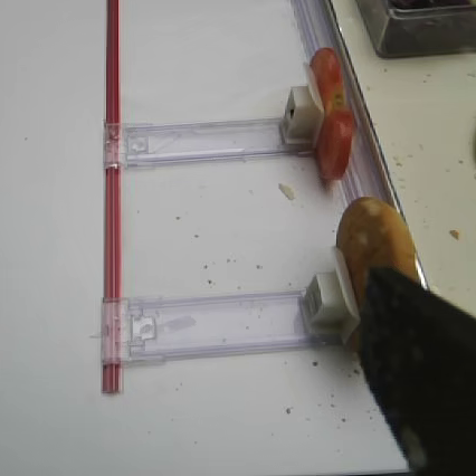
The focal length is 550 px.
Question: Looking at the image, is the tomato slice at x=333, y=149 situated on the gripper's left or right?
A: right B: left
Answer: A

Question: How far forward until the jaws are level with the tomato slice at x=333, y=149?
A: 9 inches B: 6 inches
Answer: A

